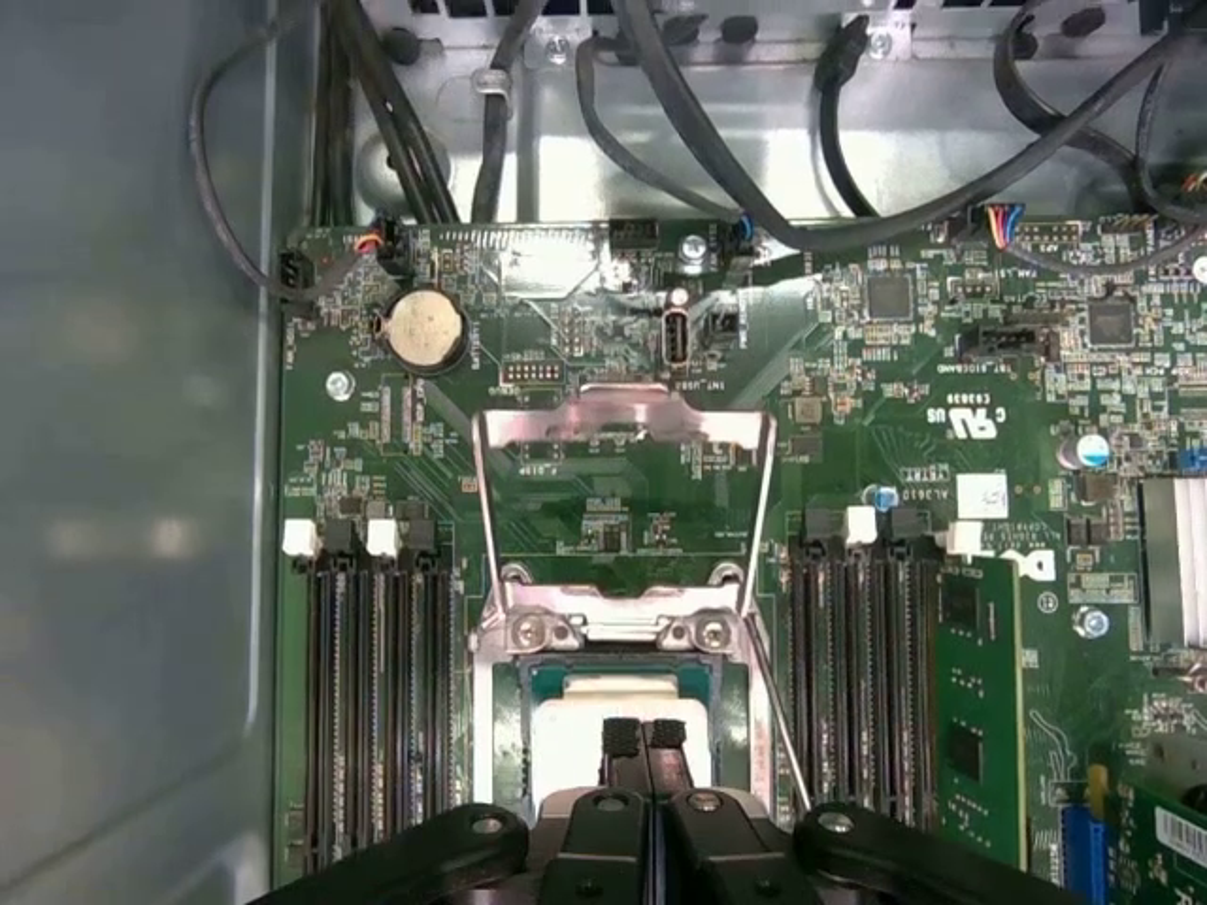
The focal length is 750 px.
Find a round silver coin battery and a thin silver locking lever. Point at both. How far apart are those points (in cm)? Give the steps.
Round silver coin battery: at (425, 334), depth ≈ 19.4 cm
Thin silver locking lever: at (774, 717), depth ≈ 18.9 cm
Offset in the image plane ≈ 13.2 cm
Depth offset = 19.4 − 18.9 = 0.5 cm
Straight-line distance = √(offset in the image plane² + depth offset²) = √(13.2² + 0.5²) = 13.2 cm
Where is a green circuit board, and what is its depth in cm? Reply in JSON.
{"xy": [906, 378], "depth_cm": 19.6}
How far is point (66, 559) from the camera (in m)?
0.125
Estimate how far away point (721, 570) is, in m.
0.193
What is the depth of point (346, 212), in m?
0.217
